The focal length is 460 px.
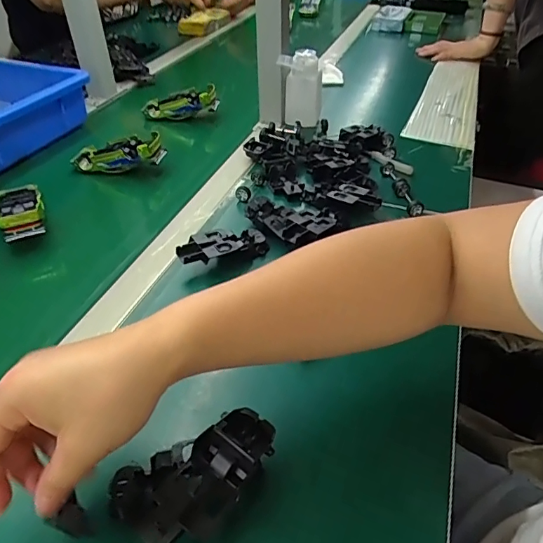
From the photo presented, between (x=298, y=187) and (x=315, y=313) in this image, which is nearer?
(x=315, y=313)

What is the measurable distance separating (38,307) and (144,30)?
1.00 metres

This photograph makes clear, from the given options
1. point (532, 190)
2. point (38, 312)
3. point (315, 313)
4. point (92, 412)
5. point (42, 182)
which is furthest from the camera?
point (532, 190)

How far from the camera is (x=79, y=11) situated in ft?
2.44

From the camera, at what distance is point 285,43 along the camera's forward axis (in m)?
0.66

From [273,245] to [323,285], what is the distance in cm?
22.9

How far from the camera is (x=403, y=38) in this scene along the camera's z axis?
3.696 ft

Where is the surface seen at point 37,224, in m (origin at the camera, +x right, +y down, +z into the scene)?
(-0.256, -0.052, 0.506)

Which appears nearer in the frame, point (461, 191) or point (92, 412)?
point (92, 412)

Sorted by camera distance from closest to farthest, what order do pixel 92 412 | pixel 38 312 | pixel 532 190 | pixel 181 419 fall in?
1. pixel 92 412
2. pixel 181 419
3. pixel 38 312
4. pixel 532 190

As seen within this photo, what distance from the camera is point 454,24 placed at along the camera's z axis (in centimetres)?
125.7

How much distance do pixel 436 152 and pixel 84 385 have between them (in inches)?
24.50

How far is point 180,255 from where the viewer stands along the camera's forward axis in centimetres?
47.4

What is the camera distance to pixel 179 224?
0.54 metres

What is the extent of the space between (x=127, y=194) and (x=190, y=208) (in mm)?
137

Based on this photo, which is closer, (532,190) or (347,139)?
(347,139)

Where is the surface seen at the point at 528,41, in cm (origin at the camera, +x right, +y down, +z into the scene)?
(53.7, -48.2, 96.7)

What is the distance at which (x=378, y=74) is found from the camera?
94.4 centimetres

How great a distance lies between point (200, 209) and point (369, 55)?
0.68 metres

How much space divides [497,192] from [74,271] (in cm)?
98.6

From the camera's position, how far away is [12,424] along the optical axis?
0.24m

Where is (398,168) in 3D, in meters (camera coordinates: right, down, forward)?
(0.177, -0.144, 0.642)

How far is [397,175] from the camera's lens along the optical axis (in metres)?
0.63
